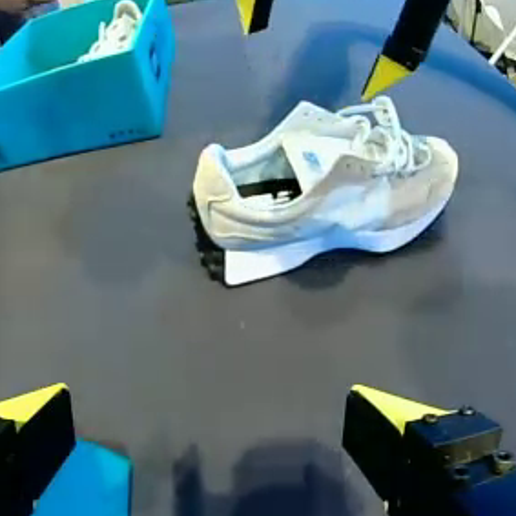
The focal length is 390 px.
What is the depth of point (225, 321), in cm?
33.9
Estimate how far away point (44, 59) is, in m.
0.72
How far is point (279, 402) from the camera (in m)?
0.29
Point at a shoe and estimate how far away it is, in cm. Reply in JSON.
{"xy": [325, 183], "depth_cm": 29.0}
